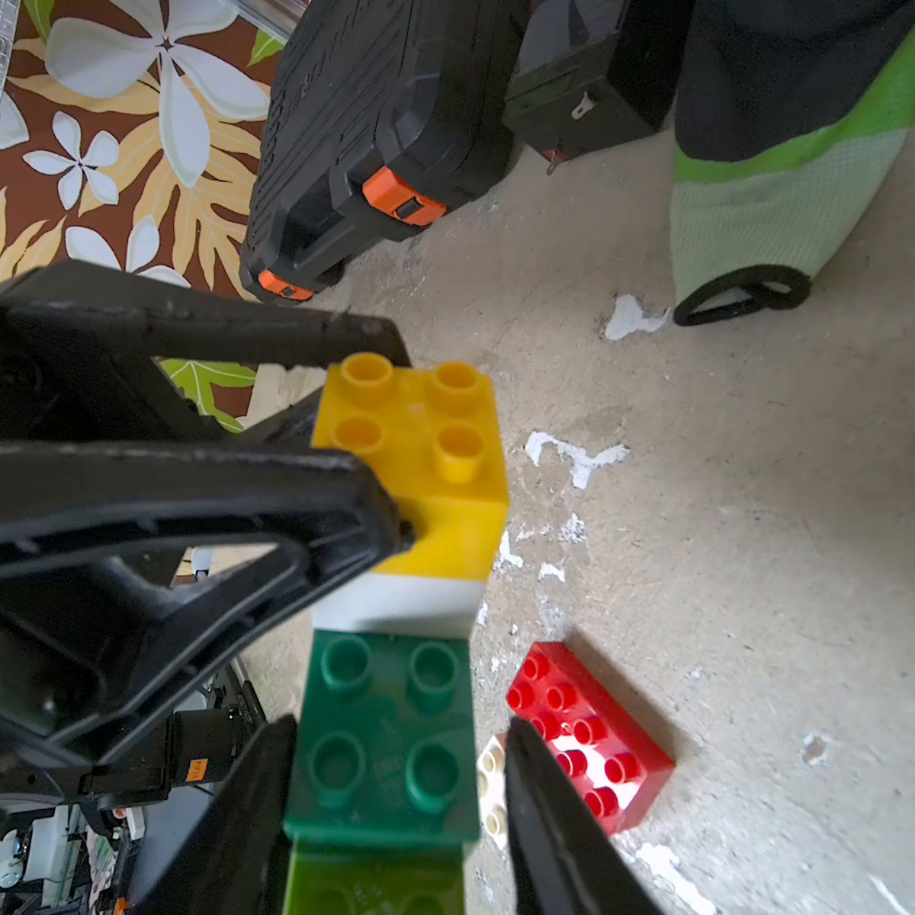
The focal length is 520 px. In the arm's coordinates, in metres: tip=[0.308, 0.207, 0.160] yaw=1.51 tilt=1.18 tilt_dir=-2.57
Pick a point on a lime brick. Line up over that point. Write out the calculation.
Lime brick: pixel (376, 880)
Going straight down, the gripper lands at: (392, 749)
Offset right in the image ~ 0.007 m, ignoring height (the point only appears left of the landing spot because of the viewpoint)
Offset up in the image ~ -0.016 m
Image right, in the arm's axes = (cos(yaw), sin(yaw)) = (cos(1.51), sin(1.51)) = (0.061, 0.998)
Image up, in the arm's axes = (-sin(yaw), cos(yaw)) = (-0.998, 0.061)
Move = offset right * image right + offset up * image up = 0.007 * (0.061, 0.998) + (-0.016) * (-0.998, 0.061) = (0.016, 0.006) m
New position = tip + move = (0.308, 0.207) + (0.016, 0.006) = (0.324, 0.213) m
Length of the move = sqrt(0.016**2 + 0.006**2) = 0.017 m
Already lined up (within 0.02 m)? 0.017 < 0.02, so yes
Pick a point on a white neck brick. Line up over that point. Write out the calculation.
White neck brick: pixel (399, 607)
Going straight down, the gripper lands at: (392, 749)
Offset right in the image ~ 0.010 m
Offset up in the image ~ 0.023 m
Image right, in the arm's axes = (cos(yaw), sin(yaw)) = (cos(1.51), sin(1.51)) = (0.061, 0.998)
Image up, in the arm's axes = (-sin(yaw), cos(yaw)) = (-0.998, 0.061)
Move = offset right * image right + offset up * image up = 0.010 * (0.061, 0.998) + 0.023 * (-0.998, 0.061) = (-0.022, 0.011) m
New position = tip + move = (0.308, 0.207) + (-0.022, 0.011) = (0.286, 0.218) m
Length of the move = sqrt((-0.022)**2 + 0.011**2) = 0.025 m
Already lined up (within 0.02 m)? 0.025 >= 0.02, so no
